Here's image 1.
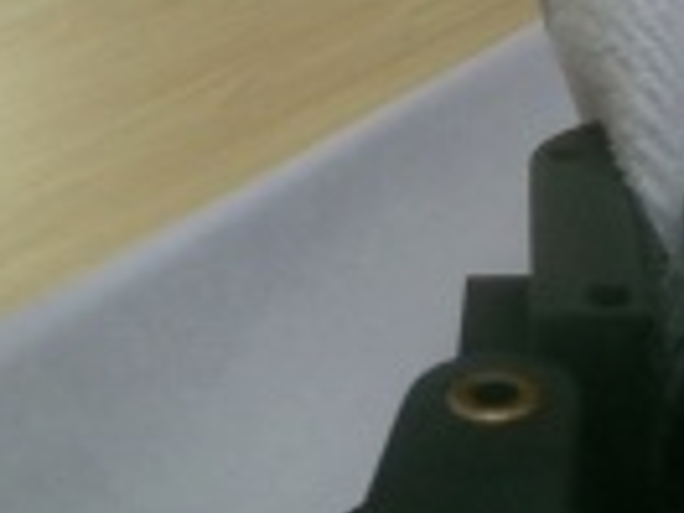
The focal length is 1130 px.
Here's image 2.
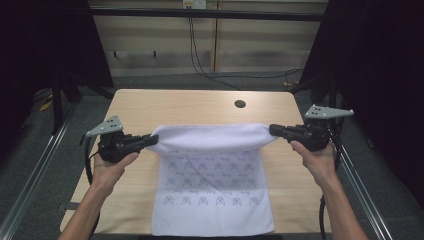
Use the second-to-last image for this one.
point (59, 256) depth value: 0.369 m
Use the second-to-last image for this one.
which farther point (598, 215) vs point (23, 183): Point (23, 183)
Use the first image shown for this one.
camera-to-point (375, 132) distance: 0.420 m
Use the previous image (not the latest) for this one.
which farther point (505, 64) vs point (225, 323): Point (505, 64)
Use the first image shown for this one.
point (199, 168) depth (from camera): 0.402 m
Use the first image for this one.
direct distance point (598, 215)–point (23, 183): 0.325 m
